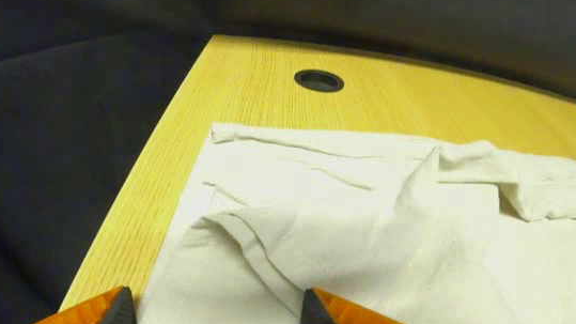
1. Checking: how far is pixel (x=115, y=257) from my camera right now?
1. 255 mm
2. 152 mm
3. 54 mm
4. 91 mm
2
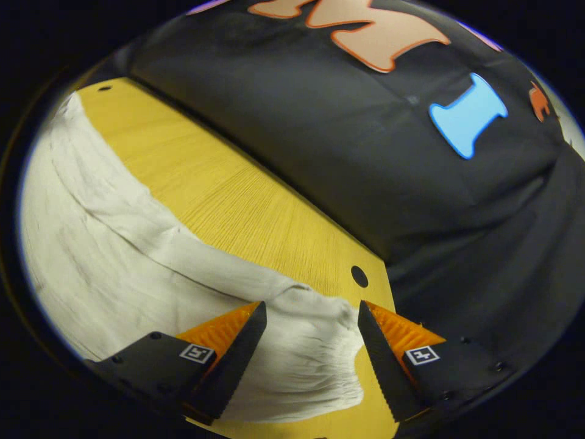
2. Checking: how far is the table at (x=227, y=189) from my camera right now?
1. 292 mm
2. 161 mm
1
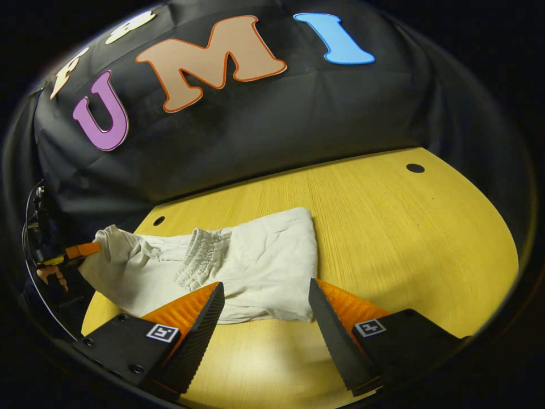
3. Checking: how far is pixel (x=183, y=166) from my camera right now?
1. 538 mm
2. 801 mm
1
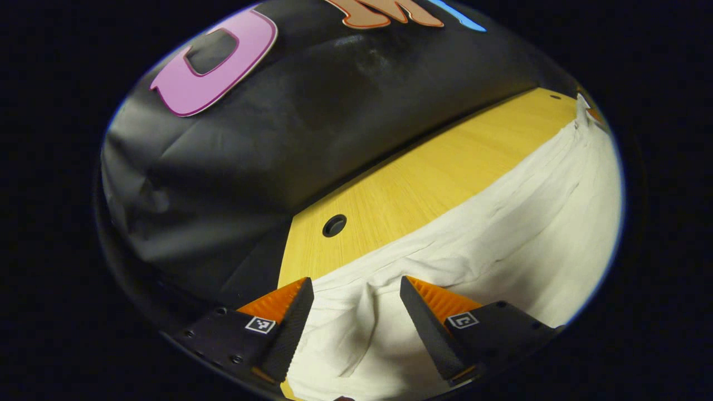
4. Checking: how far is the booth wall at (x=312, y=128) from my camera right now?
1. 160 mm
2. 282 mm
2
